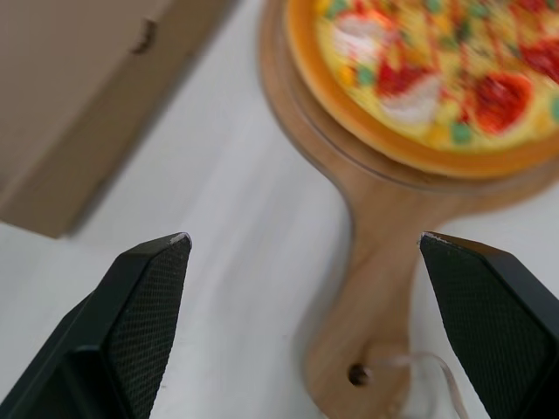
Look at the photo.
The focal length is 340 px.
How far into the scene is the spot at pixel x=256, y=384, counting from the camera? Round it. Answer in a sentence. The distance between the lens and the spot at pixel x=256, y=384 is 0.16 m.
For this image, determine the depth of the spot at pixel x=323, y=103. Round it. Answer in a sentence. The distance from the camera to the spot at pixel x=323, y=103 is 0.16 m.
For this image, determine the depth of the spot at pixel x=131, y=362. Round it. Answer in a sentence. Seen from the camera, the spot at pixel x=131, y=362 lies at a depth of 0.06 m.
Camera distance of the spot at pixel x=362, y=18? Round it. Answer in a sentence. The depth of the spot at pixel x=362, y=18 is 0.17 m.
